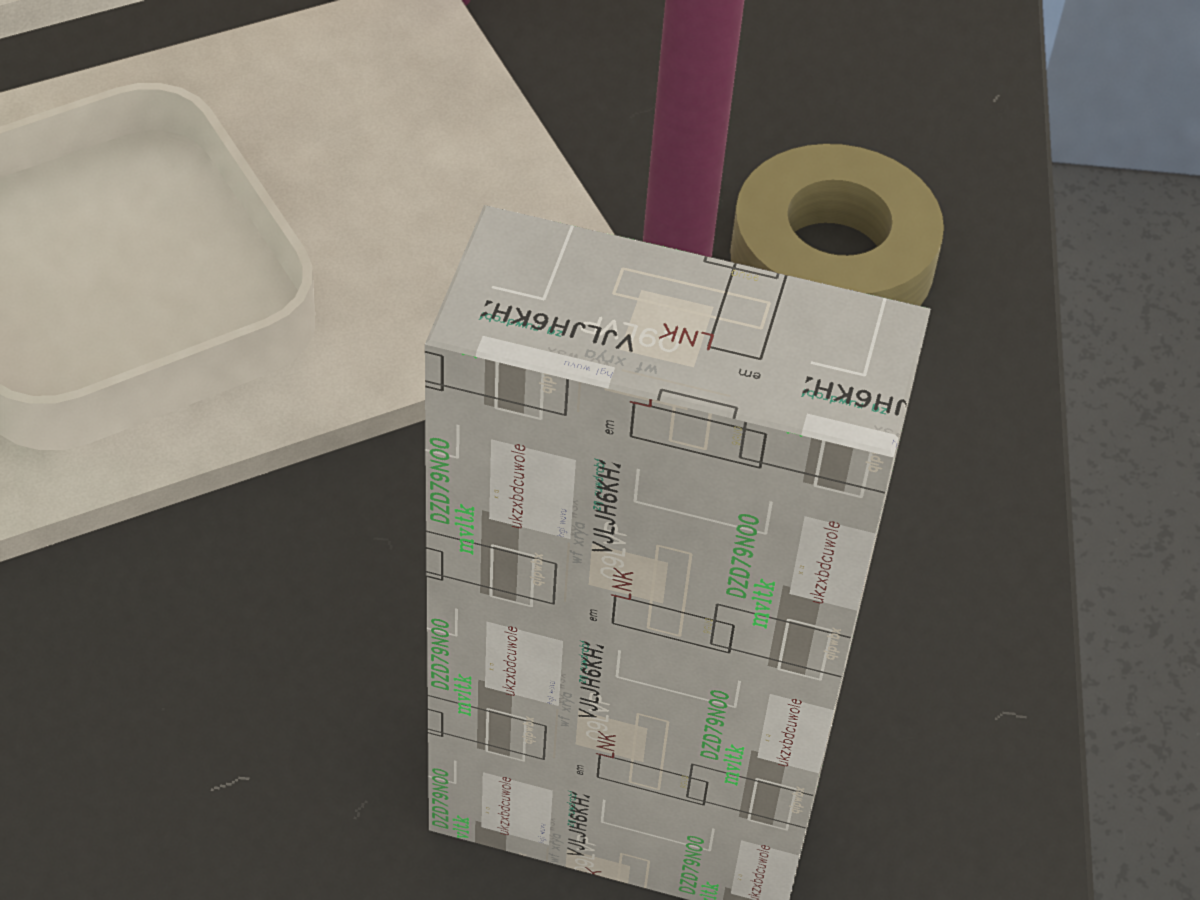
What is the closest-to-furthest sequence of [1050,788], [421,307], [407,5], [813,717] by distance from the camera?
1. [813,717]
2. [1050,788]
3. [421,307]
4. [407,5]

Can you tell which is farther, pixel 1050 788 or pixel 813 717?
pixel 1050 788

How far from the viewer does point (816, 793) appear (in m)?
0.625

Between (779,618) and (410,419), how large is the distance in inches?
8.54

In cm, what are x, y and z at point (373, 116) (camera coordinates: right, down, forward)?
(-7.2, -10.6, 76.0)

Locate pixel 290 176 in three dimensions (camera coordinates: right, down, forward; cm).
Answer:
(-9.6, -8.4, 74.2)

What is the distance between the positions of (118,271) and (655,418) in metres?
0.294

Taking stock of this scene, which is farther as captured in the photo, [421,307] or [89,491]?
[421,307]

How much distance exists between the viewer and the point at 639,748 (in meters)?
0.555

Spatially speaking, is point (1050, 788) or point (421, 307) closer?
point (1050, 788)

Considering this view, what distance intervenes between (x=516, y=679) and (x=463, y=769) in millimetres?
47

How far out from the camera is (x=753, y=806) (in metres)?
0.561

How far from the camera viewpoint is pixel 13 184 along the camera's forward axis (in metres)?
0.730

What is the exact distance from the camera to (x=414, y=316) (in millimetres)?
709

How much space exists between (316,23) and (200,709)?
25.9 centimetres

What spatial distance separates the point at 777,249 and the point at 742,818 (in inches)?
8.39

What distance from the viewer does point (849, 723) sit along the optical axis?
2.096ft

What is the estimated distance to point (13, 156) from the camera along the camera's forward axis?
0.728 meters

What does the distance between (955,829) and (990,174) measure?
0.242m

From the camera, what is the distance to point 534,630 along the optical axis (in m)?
0.530

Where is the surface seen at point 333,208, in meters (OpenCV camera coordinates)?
(-0.081, -0.074, 0.735)

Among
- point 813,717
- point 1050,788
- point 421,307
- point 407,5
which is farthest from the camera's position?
point 407,5

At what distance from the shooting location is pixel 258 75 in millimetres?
769
